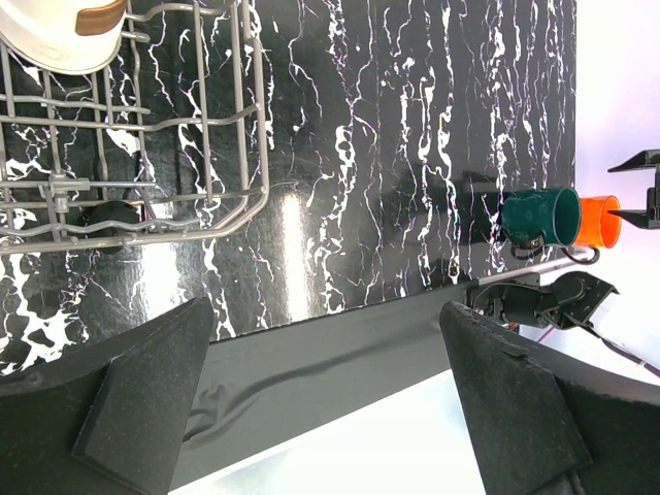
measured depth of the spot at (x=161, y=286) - 336 mm
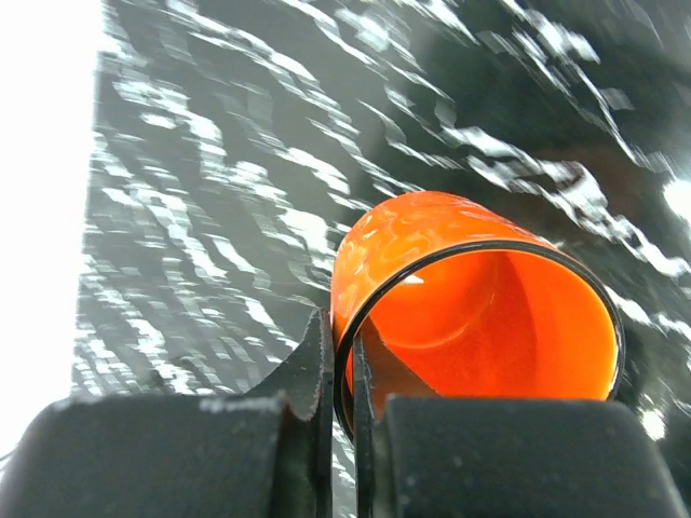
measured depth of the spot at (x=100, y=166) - 538 mm
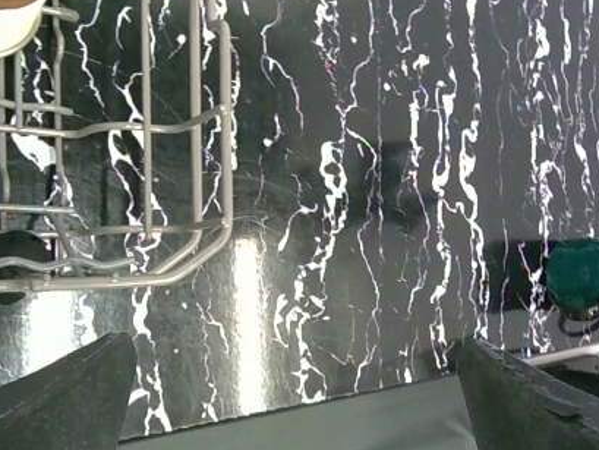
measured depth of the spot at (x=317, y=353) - 439 mm
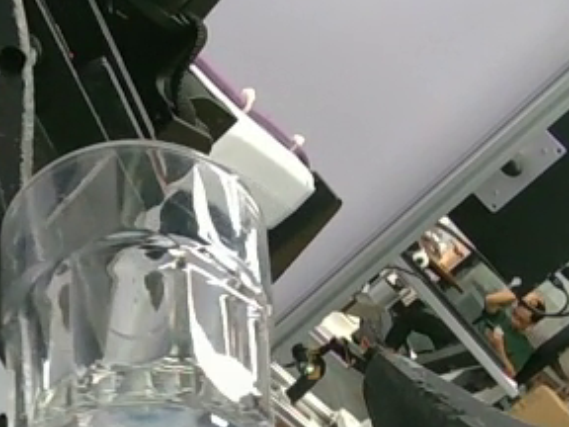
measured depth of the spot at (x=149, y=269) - 139 mm
